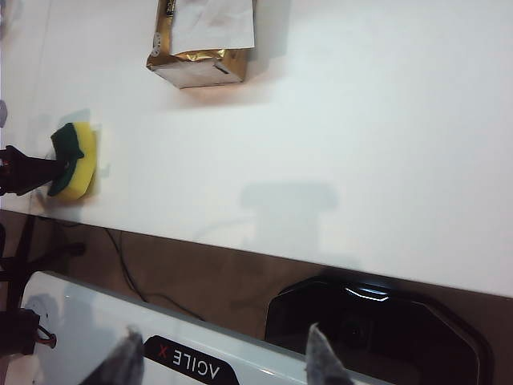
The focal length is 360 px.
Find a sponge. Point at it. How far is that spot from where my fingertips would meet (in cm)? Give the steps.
Where the fingertips would meet: pixel (227, 333), depth: about 9.6 cm
Sponge: pixel (74, 140), depth: about 50.7 cm
Ahead = object depth - fingertip depth = 50.7 - 9.6 = 41.1 cm
Right of the fingertips: about -25.0 cm
Down from the fingertips: about -10.7 cm
Distance = sqrt(ahead^2 + right^2 + down^2) = sqrt(41.1^2 + (-25.0)^2 + (-10.7)^2) = 49.3 cm
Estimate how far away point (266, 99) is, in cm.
37.2
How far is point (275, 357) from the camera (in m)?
0.333
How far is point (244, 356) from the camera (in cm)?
34.6
